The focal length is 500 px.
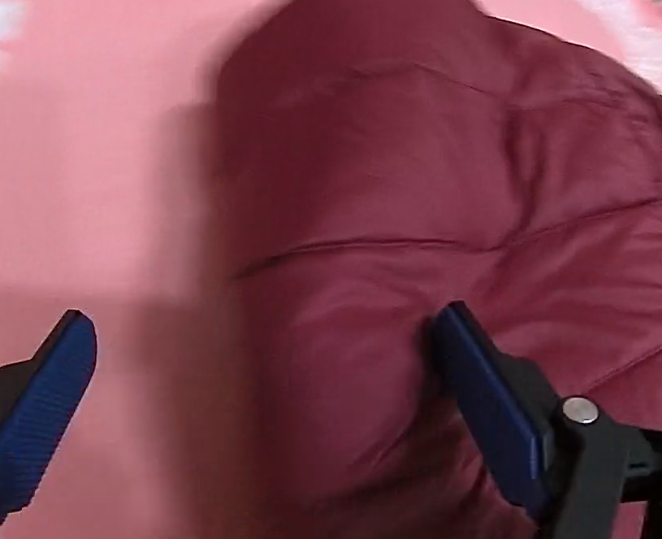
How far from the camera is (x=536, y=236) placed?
158mm

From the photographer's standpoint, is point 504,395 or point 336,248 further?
point 336,248

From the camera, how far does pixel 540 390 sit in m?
0.089

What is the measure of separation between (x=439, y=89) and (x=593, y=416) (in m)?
0.123

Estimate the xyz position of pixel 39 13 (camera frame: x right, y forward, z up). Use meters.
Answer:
(-0.169, 0.228, 0.144)

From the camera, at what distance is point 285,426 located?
124mm

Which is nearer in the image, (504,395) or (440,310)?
(504,395)

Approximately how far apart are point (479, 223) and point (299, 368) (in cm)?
7.0

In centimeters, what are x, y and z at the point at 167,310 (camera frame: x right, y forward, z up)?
(-6.1, 18.3, -1.7)

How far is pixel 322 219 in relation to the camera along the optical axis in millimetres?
139

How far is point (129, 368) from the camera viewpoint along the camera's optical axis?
0.168 metres

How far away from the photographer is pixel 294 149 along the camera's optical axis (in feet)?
0.511

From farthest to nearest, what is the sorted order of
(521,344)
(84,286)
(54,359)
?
(84,286), (521,344), (54,359)

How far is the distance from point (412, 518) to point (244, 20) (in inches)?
10.40

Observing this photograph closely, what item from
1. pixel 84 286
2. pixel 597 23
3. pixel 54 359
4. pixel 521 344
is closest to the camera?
pixel 54 359

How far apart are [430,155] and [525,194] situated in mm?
39

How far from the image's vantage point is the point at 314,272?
0.437 ft

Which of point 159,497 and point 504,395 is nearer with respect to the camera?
point 504,395

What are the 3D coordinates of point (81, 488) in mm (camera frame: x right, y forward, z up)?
(-78, 142, -77)

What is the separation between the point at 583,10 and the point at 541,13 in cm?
9.6

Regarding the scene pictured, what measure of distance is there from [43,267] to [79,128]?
2.93 inches

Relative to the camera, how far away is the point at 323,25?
17.2cm

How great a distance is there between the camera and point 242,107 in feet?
0.599
